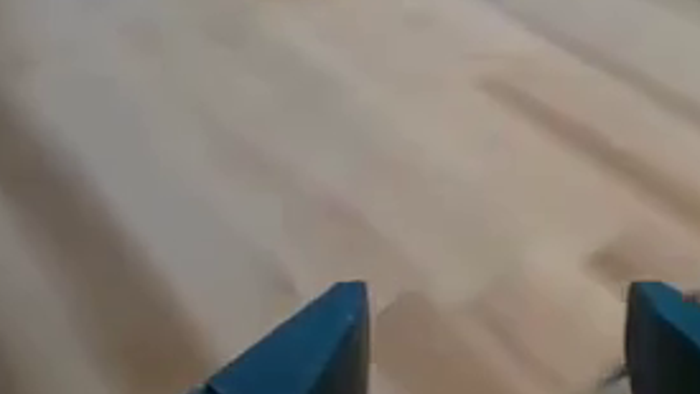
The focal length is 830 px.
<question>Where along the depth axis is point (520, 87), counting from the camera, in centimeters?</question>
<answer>approx. 40.3 cm</answer>
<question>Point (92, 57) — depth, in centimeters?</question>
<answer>approx. 51.4 cm</answer>
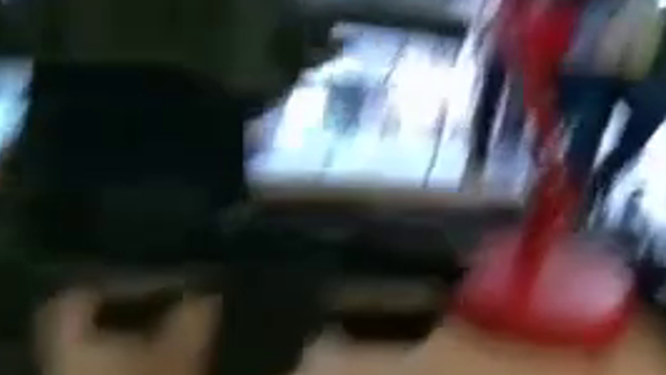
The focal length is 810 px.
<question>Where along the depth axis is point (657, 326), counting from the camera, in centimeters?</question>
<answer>approx. 58.0 cm</answer>
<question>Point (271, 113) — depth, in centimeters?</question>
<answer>approx. 21.0 cm</answer>
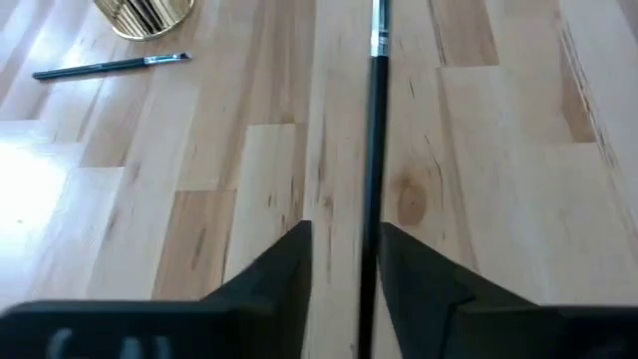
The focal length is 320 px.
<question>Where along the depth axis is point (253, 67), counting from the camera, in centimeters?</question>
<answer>approx. 25.3 cm</answer>
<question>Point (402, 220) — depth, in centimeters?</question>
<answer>approx. 18.9 cm</answer>
